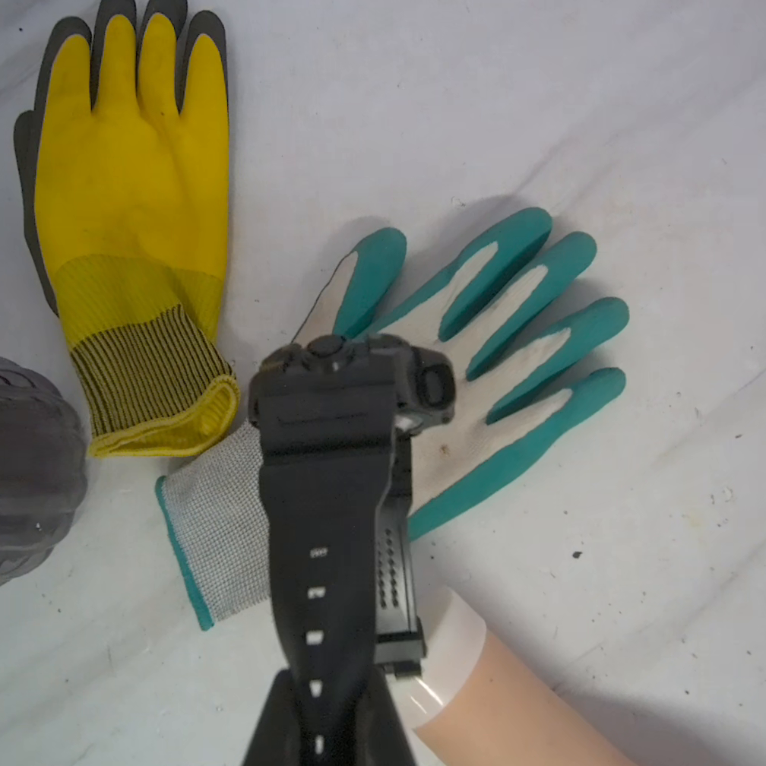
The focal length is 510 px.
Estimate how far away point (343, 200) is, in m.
0.257
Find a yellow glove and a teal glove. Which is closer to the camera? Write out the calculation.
Yellow glove: at (124, 131), depth ≈ 25.0 cm
Teal glove: at (468, 311), depth ≈ 22.0 cm
Depths: 22.0 < 25.0
Answer: teal glove
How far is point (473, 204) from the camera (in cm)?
24.6
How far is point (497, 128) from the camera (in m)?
0.249
